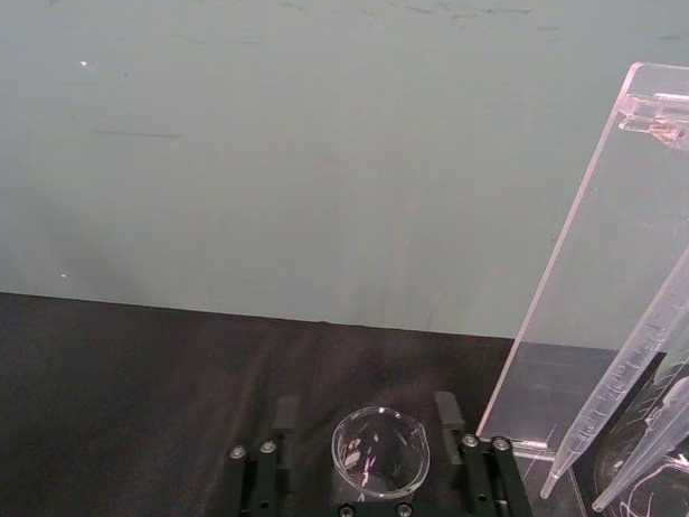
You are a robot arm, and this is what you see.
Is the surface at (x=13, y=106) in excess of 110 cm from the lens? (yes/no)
No

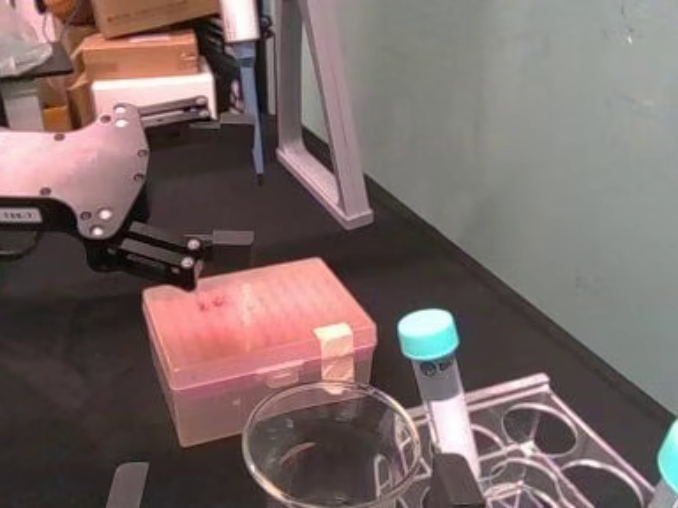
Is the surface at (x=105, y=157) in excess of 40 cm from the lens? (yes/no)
No

